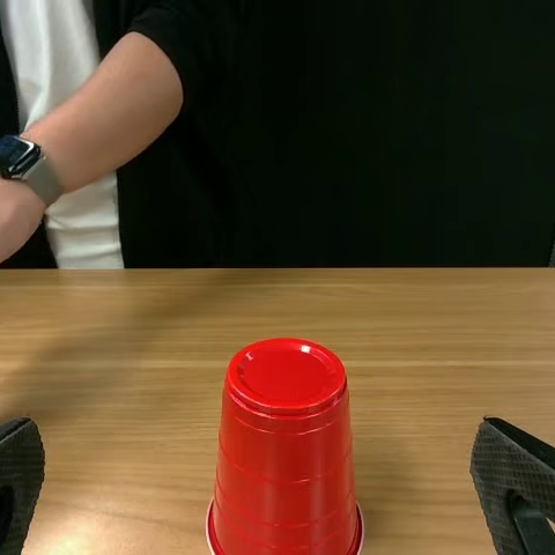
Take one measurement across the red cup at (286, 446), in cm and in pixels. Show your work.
True size ≈ 6.8 cm
Opposite edges: (219, 446), (350, 446)
Size in the image = 350 - 219 = 131 px
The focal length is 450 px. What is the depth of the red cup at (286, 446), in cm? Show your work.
Distance from the camera = focal length * true size / size in the image = 450 * 6.8 / 131 = 23.4 cm
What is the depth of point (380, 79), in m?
0.732
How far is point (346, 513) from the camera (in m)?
0.241
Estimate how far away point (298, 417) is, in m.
0.206
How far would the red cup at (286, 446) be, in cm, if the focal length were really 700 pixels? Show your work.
Distance from the camera = focal length * true size / size in the image = 700 * 6.8 / 131 = 36.3 cm
